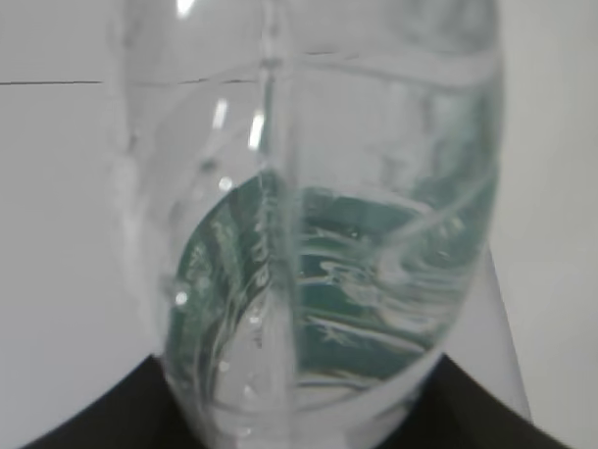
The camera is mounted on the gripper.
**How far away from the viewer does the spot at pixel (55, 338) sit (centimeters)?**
30.2 centimeters

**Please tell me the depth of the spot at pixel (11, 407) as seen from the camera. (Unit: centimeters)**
28.9 centimeters

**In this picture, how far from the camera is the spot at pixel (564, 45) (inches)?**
13.2 inches

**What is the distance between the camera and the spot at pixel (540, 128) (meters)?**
0.365 meters

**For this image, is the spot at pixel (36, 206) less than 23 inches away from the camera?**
Yes

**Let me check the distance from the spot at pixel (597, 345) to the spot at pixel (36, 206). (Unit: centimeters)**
38.0 centimeters

